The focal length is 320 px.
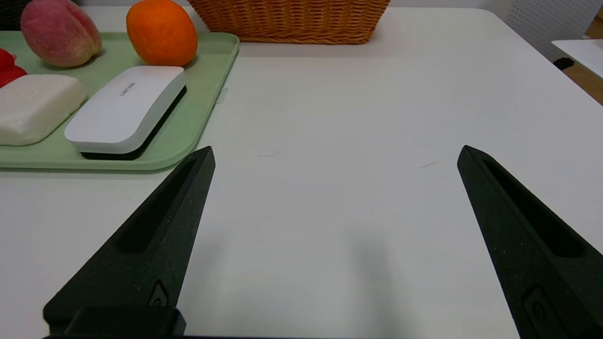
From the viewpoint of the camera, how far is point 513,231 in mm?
88

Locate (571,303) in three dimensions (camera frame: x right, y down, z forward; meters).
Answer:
(0.057, 0.028, 0.066)

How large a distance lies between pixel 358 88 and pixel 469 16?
330mm

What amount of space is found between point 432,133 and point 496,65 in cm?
19.1

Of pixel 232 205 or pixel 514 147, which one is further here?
pixel 514 147

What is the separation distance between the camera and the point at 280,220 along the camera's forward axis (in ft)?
0.707

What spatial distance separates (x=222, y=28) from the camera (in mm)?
436

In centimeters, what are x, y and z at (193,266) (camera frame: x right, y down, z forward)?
(-6.5, 5.8, 19.2)

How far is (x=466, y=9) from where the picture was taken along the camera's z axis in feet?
1.844

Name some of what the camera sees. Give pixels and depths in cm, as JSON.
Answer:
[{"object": "tray", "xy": [207, 90], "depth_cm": 34.6}]

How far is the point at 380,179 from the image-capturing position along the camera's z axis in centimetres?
24.3

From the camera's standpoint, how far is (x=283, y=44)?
0.446 metres

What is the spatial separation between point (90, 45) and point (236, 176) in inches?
11.60

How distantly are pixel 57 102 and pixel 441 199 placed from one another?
0.347 metres

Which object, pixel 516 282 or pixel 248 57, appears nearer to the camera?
pixel 516 282

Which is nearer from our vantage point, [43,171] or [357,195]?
[357,195]

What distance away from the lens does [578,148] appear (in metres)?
0.269

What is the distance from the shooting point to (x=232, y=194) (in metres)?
0.234
